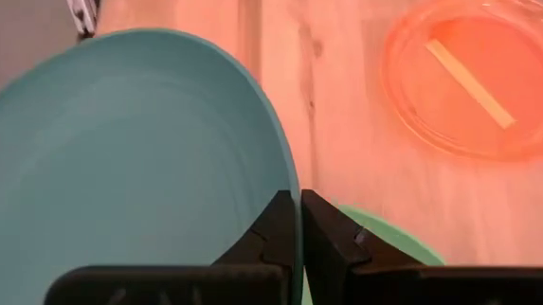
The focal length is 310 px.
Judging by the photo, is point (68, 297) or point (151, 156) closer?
point (68, 297)

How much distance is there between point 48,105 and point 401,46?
0.878 feet

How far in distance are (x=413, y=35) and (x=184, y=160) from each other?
23.3 cm

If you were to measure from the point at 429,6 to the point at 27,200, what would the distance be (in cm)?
33.4

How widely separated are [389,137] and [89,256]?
22.3cm

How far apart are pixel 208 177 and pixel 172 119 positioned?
0.120 feet

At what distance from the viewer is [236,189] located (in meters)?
0.140

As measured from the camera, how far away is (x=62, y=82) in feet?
0.542

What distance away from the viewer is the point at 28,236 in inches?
6.06

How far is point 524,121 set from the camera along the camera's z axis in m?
0.243

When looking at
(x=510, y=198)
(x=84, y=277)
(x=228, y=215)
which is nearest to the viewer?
(x=84, y=277)

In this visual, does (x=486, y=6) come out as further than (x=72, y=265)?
Yes

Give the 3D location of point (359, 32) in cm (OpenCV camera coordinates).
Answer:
(8.1, -11.0, 28.2)

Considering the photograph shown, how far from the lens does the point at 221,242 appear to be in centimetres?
13.6

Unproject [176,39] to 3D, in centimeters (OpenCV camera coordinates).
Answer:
(-4.7, -5.6, 14.8)

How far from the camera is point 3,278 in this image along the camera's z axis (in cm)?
14.7

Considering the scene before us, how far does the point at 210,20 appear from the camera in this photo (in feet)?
1.007

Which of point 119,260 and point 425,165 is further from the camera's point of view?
point 425,165

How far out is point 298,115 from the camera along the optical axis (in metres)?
0.269

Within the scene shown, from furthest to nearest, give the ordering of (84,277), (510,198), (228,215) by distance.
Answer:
(510,198) > (228,215) > (84,277)

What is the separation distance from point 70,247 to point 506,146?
30.1 centimetres

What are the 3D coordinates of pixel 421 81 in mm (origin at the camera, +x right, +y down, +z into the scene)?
(126, -60, 261)

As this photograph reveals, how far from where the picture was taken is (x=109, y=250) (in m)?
0.146
